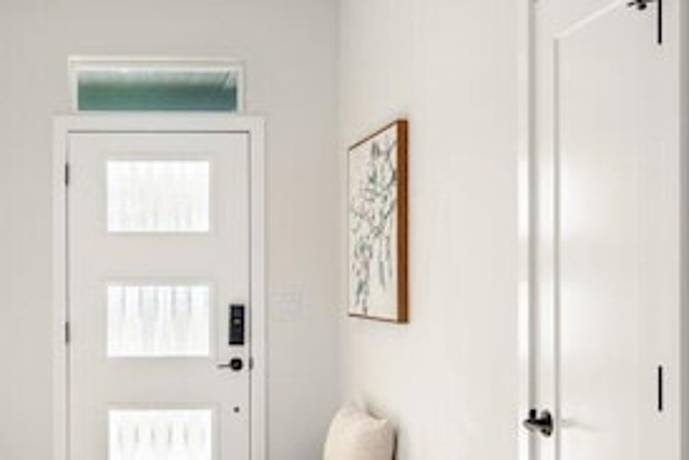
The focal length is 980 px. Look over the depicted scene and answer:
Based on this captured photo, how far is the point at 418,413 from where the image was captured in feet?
12.1

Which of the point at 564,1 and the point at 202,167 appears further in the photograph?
the point at 202,167

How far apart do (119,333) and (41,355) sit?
40 centimetres

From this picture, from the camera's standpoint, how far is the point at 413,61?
3.78 meters

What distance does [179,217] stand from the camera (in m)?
4.78

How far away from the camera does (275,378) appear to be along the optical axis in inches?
191

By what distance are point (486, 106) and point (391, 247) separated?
102cm

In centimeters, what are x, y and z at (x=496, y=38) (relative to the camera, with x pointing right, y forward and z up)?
(43, 297, 56)

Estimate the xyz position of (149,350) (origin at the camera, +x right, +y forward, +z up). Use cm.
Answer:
(-96, 473, -60)

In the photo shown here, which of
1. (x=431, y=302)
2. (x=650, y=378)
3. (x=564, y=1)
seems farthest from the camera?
(x=431, y=302)

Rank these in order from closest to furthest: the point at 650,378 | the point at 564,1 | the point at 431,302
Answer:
the point at 650,378
the point at 564,1
the point at 431,302

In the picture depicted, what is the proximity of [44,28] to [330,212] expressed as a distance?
5.58ft

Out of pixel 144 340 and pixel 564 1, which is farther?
pixel 144 340

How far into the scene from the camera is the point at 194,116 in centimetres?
480

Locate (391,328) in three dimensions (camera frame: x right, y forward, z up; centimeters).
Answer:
(18, 405, -40)

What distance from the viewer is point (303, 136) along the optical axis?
4.95 meters

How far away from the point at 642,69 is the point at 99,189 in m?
3.14

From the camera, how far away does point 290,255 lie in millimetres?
4904

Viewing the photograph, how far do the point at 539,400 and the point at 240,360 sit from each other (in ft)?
7.84

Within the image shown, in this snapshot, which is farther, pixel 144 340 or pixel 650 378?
pixel 144 340

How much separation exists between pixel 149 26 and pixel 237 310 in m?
1.49

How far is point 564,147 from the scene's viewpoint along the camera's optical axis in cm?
252

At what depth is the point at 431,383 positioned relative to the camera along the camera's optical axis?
11.6 ft
